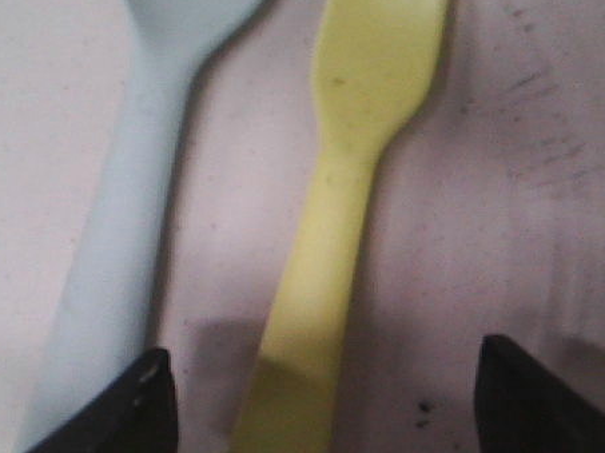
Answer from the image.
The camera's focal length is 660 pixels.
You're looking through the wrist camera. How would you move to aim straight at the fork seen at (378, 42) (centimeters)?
right by 0.8 / up by 5.6

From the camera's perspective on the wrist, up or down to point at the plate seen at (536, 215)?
up

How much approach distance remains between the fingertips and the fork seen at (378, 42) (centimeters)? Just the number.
3.9

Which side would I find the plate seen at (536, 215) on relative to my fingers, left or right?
right

